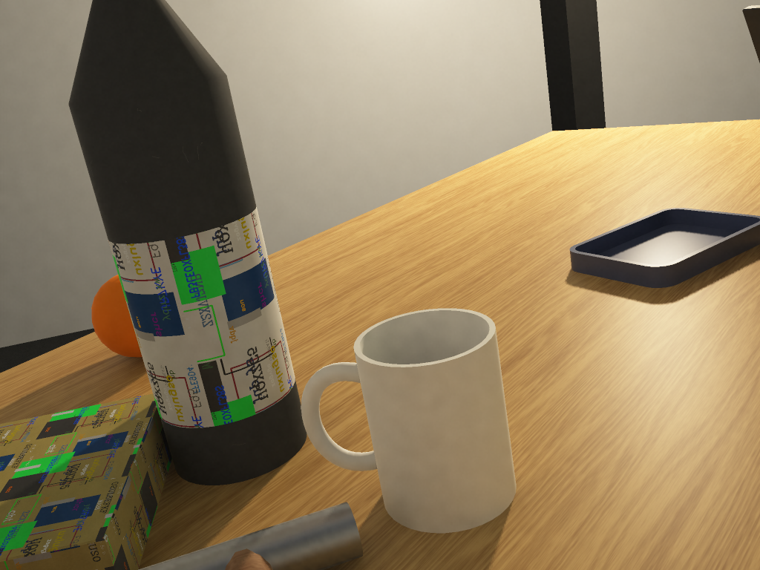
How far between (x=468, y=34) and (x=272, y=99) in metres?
0.895

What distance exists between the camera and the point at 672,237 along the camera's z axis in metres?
0.749

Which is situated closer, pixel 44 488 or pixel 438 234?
pixel 44 488

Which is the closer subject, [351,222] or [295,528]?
[295,528]

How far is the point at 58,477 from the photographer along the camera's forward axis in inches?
16.52

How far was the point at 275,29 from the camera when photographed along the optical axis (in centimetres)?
316.3

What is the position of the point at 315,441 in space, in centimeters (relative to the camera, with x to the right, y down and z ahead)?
(-3.5, 8.5, 41.1)

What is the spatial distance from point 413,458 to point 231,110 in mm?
218

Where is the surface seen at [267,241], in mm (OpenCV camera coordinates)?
(-507, -196, 3418)

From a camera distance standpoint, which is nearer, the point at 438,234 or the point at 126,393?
the point at 126,393

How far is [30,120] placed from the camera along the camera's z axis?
3120mm

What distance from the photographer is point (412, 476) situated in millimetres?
375

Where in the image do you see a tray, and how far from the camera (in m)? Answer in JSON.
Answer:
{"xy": [666, 246], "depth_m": 0.725}

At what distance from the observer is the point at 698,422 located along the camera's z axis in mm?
437

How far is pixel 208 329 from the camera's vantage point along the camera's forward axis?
0.429 m

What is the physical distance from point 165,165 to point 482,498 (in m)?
0.237

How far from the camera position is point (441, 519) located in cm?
37.9

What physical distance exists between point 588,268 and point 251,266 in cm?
36.9
